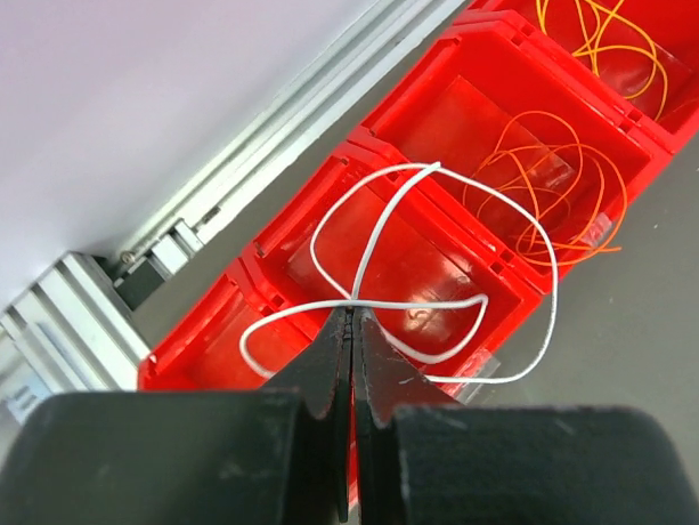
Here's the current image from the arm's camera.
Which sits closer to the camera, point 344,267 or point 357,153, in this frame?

point 357,153

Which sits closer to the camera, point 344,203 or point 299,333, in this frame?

point 299,333

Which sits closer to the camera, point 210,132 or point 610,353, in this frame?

point 610,353

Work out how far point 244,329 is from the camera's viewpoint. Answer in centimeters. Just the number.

37.0

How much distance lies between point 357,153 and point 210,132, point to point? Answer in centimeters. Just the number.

16.7

